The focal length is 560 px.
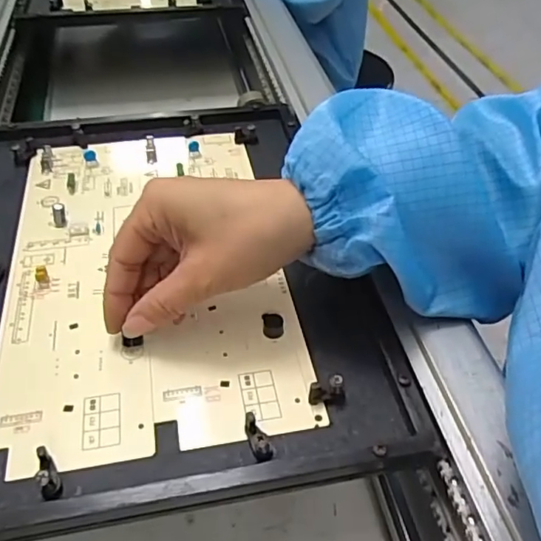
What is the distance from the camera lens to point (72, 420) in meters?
0.286

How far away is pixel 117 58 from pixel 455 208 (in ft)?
2.144

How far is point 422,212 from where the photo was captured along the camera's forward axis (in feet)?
0.950

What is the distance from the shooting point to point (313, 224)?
0.920ft

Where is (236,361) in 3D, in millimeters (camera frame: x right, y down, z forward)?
(-19, 52, 315)

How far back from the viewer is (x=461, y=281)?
1.061 ft

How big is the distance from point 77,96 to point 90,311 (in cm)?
47.4

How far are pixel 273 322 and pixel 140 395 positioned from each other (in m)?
0.085

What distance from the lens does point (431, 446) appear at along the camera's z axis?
0.270 meters

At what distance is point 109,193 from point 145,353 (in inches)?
6.15

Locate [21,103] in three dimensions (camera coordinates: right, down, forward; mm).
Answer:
(-295, -199, 666)

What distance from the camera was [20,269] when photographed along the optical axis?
360 millimetres

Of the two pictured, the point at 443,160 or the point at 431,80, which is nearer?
the point at 443,160

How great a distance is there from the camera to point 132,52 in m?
0.807

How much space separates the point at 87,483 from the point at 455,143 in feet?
0.808

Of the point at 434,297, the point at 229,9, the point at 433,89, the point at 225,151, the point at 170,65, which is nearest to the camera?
the point at 434,297

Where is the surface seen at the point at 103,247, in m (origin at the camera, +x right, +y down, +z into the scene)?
(-0.113, -0.015, 0.379)

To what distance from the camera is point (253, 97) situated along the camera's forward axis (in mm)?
650

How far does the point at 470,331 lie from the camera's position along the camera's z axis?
322 millimetres

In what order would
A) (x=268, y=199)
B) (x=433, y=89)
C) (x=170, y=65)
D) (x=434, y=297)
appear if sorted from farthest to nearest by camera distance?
(x=433, y=89), (x=170, y=65), (x=434, y=297), (x=268, y=199)

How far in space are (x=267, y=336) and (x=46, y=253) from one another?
161 mm

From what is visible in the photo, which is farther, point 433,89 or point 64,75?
point 433,89

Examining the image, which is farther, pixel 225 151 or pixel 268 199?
pixel 225 151
